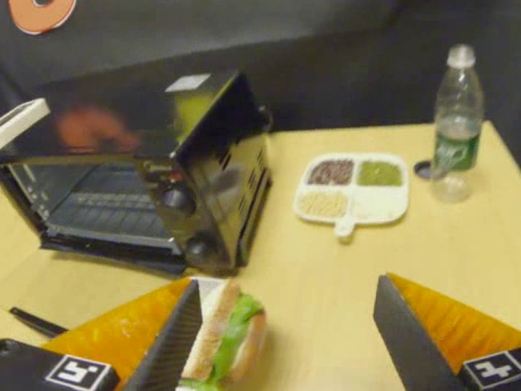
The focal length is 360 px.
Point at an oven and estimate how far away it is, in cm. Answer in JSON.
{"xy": [147, 181], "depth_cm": 32.4}
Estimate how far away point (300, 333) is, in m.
0.307
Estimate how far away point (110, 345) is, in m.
0.084
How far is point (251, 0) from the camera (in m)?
0.663
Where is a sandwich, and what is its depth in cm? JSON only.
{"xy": [227, 341], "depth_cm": 21.8}
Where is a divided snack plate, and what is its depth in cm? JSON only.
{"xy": [352, 191], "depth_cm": 49.2}
